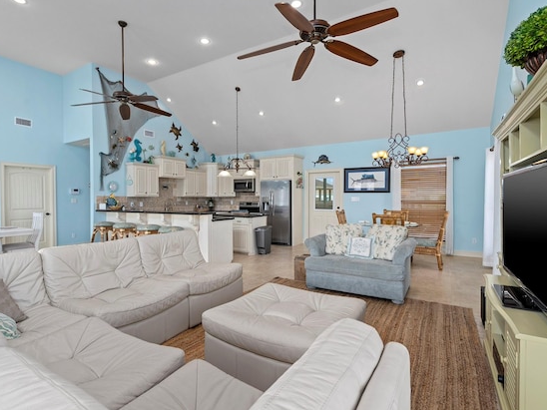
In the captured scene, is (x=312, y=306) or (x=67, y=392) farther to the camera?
(x=312, y=306)

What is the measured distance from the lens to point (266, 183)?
25.2 ft

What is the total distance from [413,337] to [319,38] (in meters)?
2.76

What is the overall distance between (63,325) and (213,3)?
12.9ft

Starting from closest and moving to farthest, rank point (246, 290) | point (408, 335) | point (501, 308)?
point (501, 308) → point (408, 335) → point (246, 290)

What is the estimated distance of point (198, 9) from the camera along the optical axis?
12.7 ft

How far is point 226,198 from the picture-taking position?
29.1 feet

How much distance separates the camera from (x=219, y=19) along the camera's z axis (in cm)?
412

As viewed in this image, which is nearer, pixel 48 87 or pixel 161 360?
pixel 161 360

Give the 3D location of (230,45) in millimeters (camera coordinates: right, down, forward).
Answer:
(-745, -2708, 4912)

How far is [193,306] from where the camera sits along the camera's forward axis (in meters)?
2.75

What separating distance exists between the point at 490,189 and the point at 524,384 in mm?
4946

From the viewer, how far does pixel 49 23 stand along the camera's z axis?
413 cm

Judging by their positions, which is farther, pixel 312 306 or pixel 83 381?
pixel 312 306

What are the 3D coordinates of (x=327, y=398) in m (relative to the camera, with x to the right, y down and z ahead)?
(0.13, 0.47, 0.73)

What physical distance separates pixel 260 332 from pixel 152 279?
1408 millimetres

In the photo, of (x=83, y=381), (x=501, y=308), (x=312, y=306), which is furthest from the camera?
(x=312, y=306)

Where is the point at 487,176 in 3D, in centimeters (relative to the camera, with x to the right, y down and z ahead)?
(377, -52, 540)

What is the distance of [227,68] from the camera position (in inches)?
221

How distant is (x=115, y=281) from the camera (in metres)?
2.54

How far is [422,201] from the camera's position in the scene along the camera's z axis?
256 inches

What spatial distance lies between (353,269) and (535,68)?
8.51 ft

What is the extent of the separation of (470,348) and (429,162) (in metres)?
4.76
